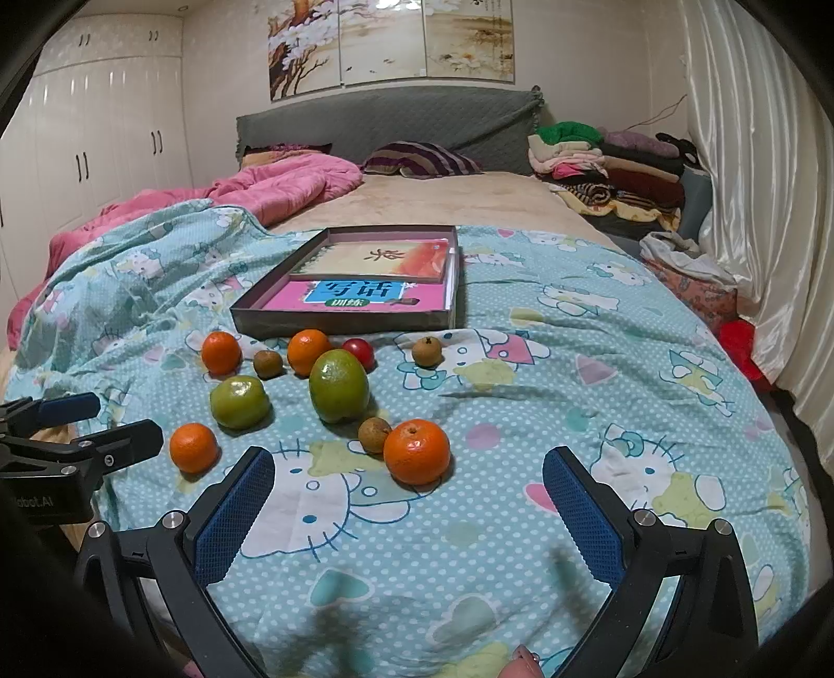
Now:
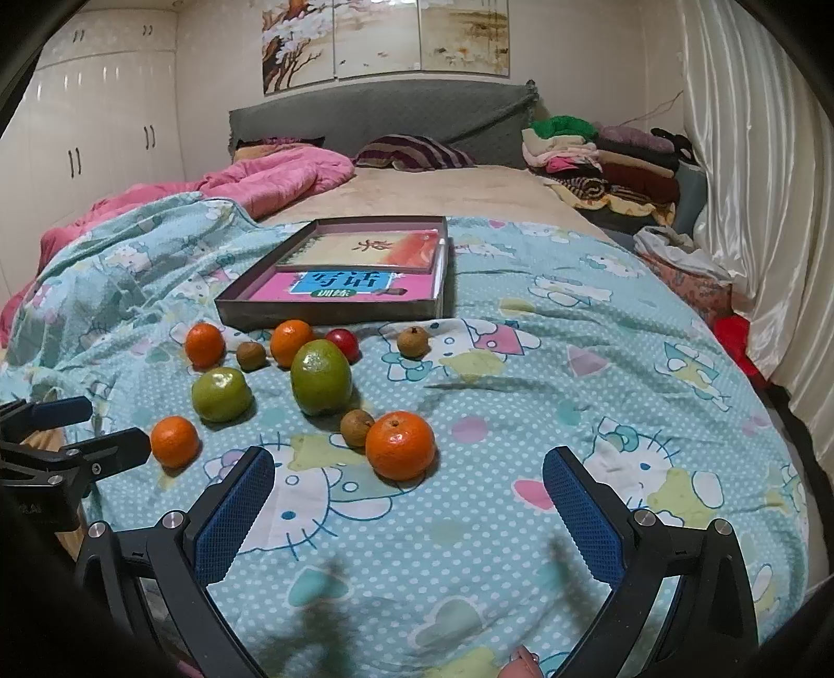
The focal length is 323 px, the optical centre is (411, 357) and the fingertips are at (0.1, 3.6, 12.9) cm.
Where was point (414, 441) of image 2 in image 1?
[431, 448]
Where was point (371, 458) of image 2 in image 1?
[390, 464]
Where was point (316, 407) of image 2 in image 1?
[335, 415]
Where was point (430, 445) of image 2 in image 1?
[446, 451]
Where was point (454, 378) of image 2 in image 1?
[468, 387]
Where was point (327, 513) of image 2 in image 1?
[347, 517]
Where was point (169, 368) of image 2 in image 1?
[185, 376]
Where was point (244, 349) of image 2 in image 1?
[261, 358]
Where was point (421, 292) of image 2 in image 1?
[433, 302]
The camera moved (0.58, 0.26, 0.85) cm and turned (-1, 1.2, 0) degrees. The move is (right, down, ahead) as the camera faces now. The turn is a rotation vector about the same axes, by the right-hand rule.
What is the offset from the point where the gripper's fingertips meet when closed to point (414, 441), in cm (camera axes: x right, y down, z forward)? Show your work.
Match in image 1: (431, 448)
Lens distortion: small
With the camera's turn undone = (431, 448) rotated by (1, -1.2, 0) degrees = (424, 442)
Disparity in x = 424 - 414 = 10 px
Pixels from centre = 424 - 411 = 13 px
Depth = (focal length · move right - pixels from centre · move ahead) / disparity = (323 · 0.58 - 13 · 0.85) / 10 = (187.34 - 11.05) / 10 = 176.29 / 10 = 17.6 cm
Right of the camera = (x - centre x) · depth / focal length = (414 - 411) · 17.6 / 323 = 0.2 cm
Down from the camera = (y - centre y) · depth / focal length = (441 - 357) · 17.6 / 323 = 4.6 cm
From the fingertips = (right, down, depth) - fingertips = (0.2, 4.6, 17.6) - (0.1, 3.6, 12.9) = (0.1, 1.0, 4.7) cm
If I closed now, would that point be between the fingertips? no
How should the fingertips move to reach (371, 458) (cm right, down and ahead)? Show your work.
Match in image 1: (390, 464)
Lens distortion: small
With the camera's turn undone = (390, 464) rotated by (1, -1.2, 0) degrees = (383, 458)
Disparity in x = 383 - 371 = 12 px
Pixels from centre = 383 - 411 = -28 px
Depth = (focal length · move right - pixels from centre · move ahead) / disparity = (323 · 0.58 - (-28) · 0.85) / 12 = (187.34 - (-23.8)) / 12 = 211.14 / 12 = 17.6 cm
Right of the camera ≈ -2.3 cm
Down from the camera ≈ 5.7 cm
From the fingertips = (right, down, depth) - fingertips = (-2.3, 5.7, 17.6) - (0.1, 3.6, 12.9) = (-2.4, 2.1, 4.7) cm
If I closed now, would that point be between the fingertips? no
